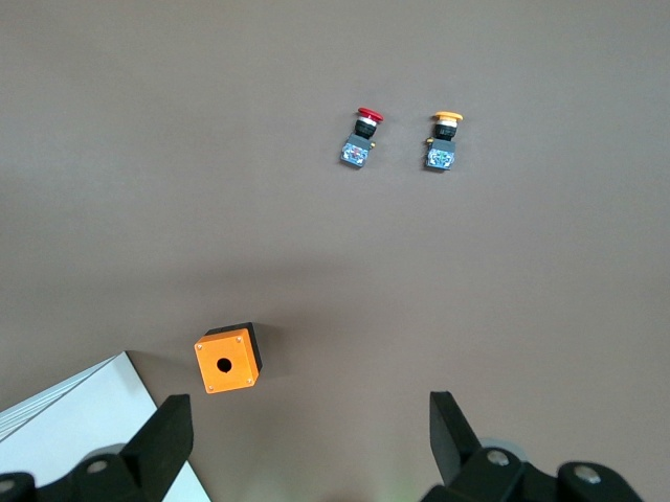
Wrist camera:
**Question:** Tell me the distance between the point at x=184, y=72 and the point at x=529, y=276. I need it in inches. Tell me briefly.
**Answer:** The straight-line distance between the point at x=184, y=72 and the point at x=529, y=276 is 23.3 inches.

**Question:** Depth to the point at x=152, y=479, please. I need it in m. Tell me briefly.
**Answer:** The distance from the camera to the point at x=152, y=479 is 0.119 meters.

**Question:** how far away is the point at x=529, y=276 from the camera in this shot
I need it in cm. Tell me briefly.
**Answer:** The depth of the point at x=529, y=276 is 61.2 centimeters.

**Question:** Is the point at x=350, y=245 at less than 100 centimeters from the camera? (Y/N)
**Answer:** Y

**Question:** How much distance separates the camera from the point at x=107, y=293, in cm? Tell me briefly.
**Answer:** Along the camera's viewing axis, the point at x=107, y=293 is 63.1 centimeters out.

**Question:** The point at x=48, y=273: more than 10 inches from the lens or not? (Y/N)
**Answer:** Y

